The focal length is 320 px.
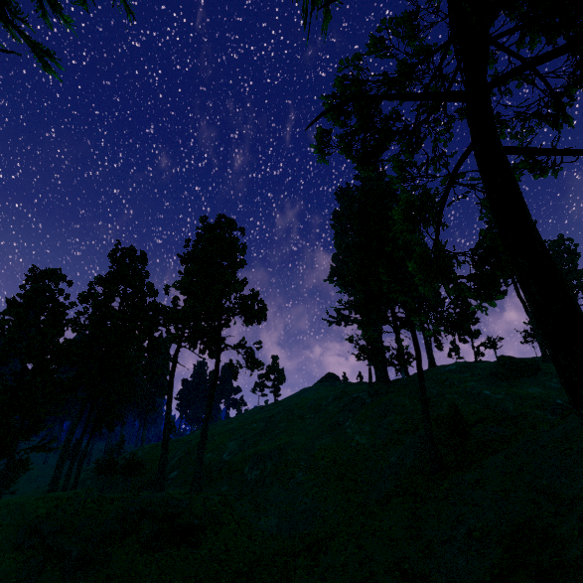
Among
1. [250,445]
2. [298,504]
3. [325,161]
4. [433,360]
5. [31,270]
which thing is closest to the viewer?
[325,161]

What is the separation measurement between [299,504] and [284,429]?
19612mm

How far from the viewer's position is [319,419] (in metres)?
44.9

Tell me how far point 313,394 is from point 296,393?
16.7 metres

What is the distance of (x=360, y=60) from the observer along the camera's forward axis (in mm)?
8028

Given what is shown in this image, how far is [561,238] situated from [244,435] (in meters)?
82.1

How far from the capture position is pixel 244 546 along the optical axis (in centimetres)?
2333

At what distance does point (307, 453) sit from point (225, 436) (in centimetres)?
2041

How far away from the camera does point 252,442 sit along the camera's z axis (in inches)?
1738

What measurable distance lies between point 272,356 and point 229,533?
54.5m

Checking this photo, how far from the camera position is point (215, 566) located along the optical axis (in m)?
21.8

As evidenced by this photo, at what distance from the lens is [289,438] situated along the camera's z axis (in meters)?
41.4

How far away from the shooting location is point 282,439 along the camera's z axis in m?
42.3

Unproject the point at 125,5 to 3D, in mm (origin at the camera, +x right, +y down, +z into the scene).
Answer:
(-6231, -10720, 12588)

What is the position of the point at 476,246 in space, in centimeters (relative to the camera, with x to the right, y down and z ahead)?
(391, -91, 664)

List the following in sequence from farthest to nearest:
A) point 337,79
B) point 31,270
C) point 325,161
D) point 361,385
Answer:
point 361,385 > point 31,270 > point 325,161 > point 337,79

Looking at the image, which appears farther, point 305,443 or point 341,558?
point 305,443

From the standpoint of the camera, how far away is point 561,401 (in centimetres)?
3048

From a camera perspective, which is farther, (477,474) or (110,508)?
(110,508)

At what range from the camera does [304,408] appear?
5311cm

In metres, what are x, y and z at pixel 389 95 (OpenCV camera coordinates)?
(2.07, -4.05, 6.75)

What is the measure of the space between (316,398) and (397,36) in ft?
178

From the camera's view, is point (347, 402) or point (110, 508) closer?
point (110, 508)
